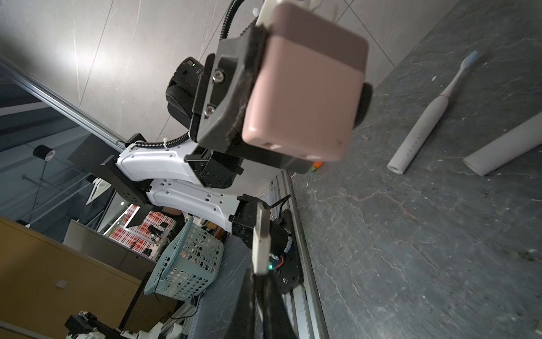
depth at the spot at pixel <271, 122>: 64 mm
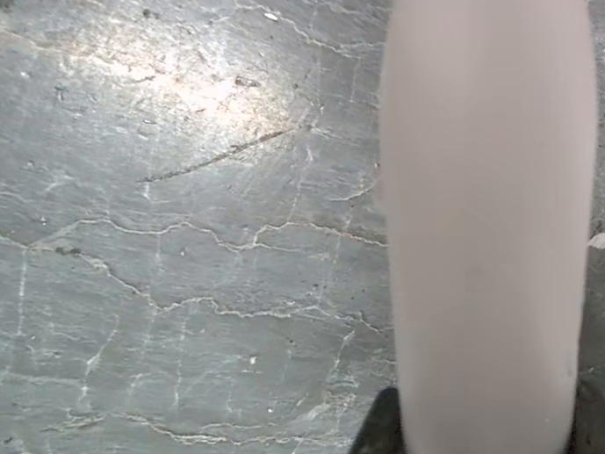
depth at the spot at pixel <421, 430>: 75 mm
